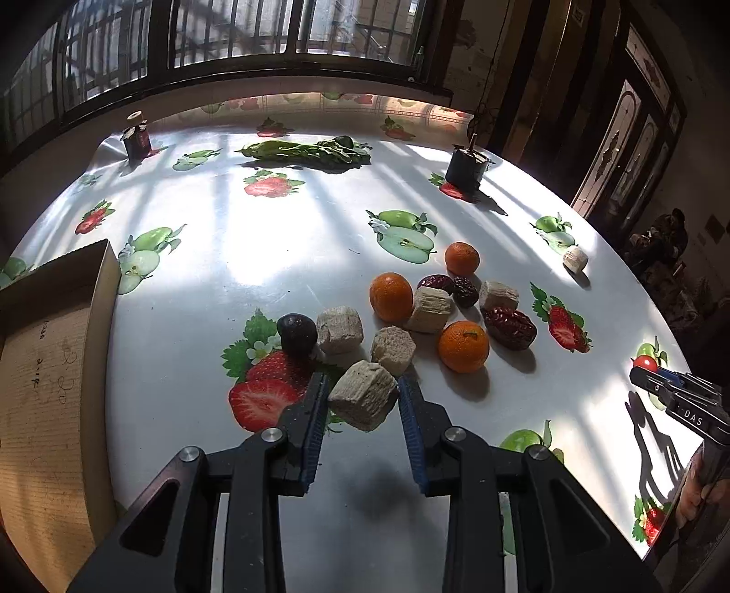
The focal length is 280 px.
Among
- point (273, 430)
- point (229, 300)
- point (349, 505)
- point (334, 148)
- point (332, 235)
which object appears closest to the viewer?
point (273, 430)

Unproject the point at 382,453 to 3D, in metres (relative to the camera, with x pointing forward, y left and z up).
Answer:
(0.141, -0.010, -0.081)

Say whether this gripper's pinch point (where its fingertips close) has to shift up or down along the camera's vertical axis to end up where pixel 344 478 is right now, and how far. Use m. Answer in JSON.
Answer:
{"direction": "down", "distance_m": 0.056}

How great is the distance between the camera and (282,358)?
17.0cm

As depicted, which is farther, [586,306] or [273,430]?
[586,306]

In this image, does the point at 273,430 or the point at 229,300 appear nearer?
the point at 273,430

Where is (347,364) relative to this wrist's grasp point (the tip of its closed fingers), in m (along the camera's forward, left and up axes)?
(0.044, 0.010, -0.001)

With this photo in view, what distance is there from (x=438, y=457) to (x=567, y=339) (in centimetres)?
23.3

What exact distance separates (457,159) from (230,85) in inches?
41.02

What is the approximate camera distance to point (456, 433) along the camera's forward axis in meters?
0.073

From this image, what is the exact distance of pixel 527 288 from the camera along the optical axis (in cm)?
25.6

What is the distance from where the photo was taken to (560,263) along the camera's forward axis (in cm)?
31.0

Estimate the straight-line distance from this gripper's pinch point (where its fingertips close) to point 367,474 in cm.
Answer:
5.5

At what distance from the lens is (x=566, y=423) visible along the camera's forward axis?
163mm

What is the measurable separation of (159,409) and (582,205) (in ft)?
10.389

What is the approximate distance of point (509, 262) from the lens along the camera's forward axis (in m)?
0.282

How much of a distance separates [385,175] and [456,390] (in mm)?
315

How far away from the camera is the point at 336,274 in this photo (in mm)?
223

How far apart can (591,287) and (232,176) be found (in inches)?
20.06

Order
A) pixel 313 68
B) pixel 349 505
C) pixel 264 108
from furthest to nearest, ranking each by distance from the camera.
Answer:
pixel 313 68 → pixel 264 108 → pixel 349 505

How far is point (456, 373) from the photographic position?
7.15 inches

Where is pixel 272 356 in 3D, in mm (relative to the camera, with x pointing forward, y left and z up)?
(169, 58, -31)

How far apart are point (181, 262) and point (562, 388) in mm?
343

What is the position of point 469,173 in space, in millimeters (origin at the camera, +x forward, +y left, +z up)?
(369, -160, 202)

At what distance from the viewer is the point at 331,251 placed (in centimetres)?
24.0

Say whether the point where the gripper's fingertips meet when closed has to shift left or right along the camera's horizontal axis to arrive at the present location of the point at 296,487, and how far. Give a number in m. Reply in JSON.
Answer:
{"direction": "left", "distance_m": 0.017}

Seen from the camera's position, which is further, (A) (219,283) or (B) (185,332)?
(A) (219,283)
